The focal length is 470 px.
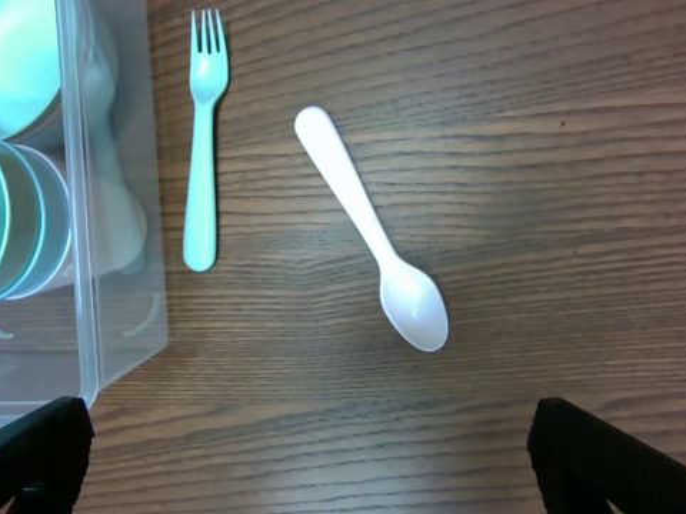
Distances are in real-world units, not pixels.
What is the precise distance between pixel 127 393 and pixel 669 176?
35.2 cm

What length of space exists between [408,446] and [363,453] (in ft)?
0.09

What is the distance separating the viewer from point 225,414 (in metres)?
0.30

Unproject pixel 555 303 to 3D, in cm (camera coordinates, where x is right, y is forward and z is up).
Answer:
(11.9, 27.2, -2.6)

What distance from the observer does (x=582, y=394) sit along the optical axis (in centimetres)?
27.2

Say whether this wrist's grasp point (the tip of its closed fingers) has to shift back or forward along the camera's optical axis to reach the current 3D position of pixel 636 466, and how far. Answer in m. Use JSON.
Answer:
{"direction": "back", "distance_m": 0.025}

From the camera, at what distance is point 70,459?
0.08 metres

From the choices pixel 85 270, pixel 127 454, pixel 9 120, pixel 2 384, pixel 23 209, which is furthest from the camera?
pixel 127 454

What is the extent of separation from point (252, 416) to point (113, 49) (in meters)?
0.25

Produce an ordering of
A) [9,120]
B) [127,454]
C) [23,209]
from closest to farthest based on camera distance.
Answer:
[23,209] < [9,120] < [127,454]

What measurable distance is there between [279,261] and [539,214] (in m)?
0.15

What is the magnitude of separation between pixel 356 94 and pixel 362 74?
12 millimetres

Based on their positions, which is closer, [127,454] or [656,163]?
[656,163]

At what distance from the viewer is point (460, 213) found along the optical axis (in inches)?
10.85

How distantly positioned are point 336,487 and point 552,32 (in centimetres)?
29.7

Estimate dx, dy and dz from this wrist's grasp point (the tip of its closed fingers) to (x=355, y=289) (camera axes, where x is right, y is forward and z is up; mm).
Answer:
(15, 190, 15)

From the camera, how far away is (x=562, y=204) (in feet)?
0.88

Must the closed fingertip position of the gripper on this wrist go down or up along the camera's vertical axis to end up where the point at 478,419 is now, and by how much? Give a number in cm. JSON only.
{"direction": "down", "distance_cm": 6.1}

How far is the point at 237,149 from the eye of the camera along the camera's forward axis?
11.38 inches

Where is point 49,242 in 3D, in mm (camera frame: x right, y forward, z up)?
(-131, 195, 7)

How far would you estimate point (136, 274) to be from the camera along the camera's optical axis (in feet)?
0.93

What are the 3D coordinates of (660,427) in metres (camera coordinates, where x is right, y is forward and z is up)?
(0.174, 0.268, -0.094)

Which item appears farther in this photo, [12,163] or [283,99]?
[283,99]

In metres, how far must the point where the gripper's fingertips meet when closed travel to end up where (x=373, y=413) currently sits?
0.20

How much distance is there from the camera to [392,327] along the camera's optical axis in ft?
0.93

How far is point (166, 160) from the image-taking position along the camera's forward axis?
29.4 cm

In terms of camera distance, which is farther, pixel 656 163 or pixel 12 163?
pixel 656 163
